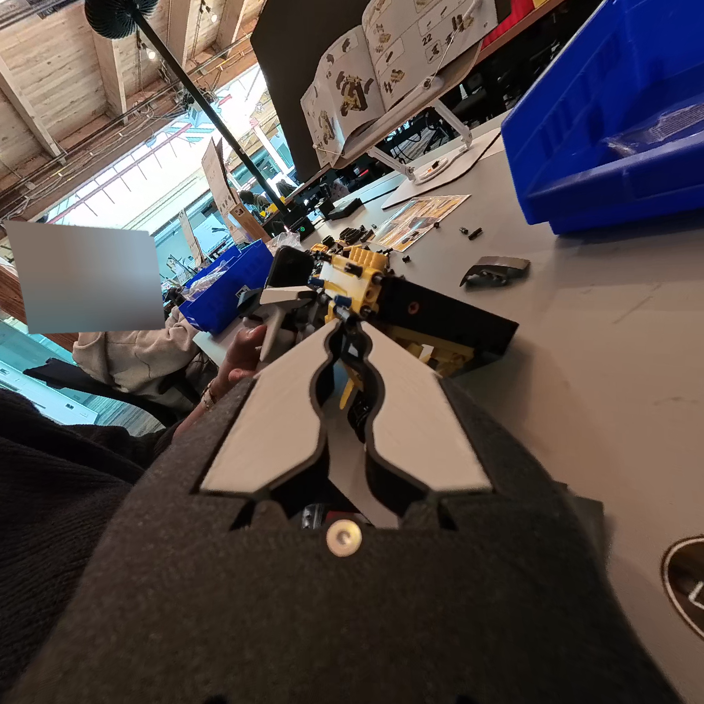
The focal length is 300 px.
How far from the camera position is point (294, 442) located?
75 mm

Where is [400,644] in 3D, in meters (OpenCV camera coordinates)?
(0.007, 0.040, 0.041)

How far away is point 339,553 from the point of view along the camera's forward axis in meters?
0.051

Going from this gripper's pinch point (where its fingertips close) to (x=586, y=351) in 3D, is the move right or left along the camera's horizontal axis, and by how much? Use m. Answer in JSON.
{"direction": "right", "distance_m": 0.138}

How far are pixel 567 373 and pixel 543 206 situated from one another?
0.449ft

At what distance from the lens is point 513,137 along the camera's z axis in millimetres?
221

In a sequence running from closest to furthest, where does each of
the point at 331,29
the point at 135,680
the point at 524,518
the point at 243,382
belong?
the point at 135,680, the point at 524,518, the point at 243,382, the point at 331,29

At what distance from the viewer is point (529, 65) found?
1603 millimetres

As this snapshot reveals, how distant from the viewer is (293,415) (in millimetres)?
82

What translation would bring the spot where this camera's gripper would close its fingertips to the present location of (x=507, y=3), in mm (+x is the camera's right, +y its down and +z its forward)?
(186, -403, 201)

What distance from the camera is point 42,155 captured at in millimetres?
4629

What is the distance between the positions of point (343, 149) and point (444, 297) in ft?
1.741

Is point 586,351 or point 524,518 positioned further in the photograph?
point 586,351

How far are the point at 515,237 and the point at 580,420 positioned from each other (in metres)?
0.209

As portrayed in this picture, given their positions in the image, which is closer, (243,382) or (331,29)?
(243,382)

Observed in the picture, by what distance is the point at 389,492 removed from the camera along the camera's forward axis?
7.3 centimetres

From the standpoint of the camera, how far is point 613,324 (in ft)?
0.573

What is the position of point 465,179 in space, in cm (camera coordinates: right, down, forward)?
(18.6, -28.1, 48.3)

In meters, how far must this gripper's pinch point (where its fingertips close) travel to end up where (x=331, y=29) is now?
0.619

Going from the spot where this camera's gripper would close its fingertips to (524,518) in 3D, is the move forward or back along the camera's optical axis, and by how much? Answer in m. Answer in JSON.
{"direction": "back", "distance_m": 0.094}

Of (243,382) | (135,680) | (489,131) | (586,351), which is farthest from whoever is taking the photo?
(489,131)

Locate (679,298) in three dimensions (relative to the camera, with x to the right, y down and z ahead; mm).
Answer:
(180, -29, 163)

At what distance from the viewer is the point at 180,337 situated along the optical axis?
1.128 metres

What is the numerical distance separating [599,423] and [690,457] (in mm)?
31

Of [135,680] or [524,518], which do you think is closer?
[135,680]

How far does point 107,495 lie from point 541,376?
1.098 ft

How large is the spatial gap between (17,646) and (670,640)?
278mm
